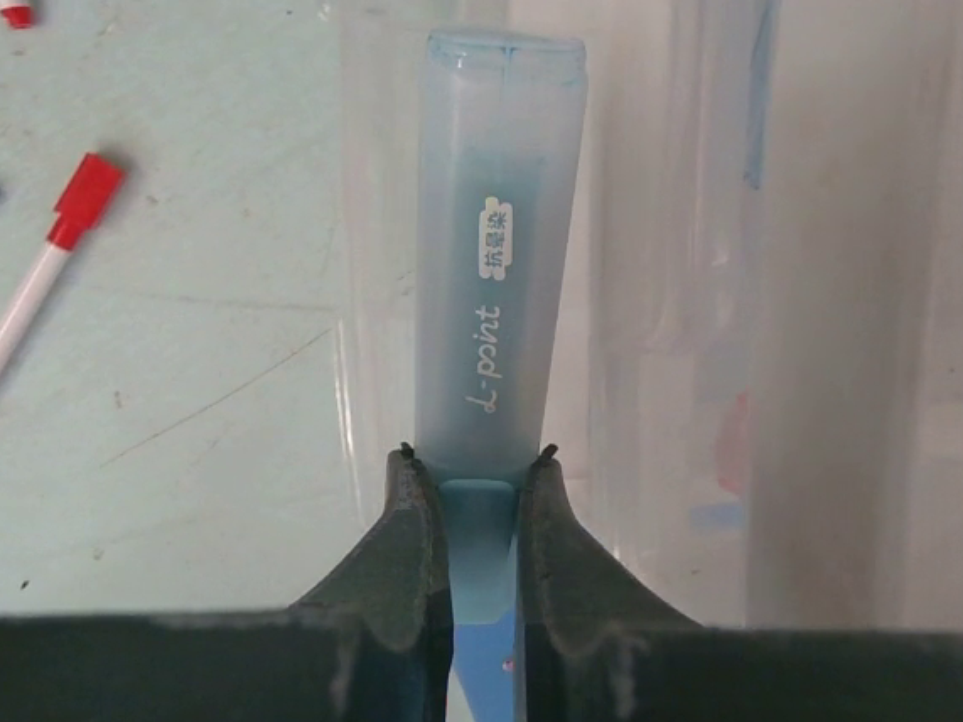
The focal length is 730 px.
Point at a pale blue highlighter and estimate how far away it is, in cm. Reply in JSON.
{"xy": [506, 80], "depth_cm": 10.1}
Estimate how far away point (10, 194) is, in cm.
25.1
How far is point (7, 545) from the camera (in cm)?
27.4
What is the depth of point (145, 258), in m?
0.27
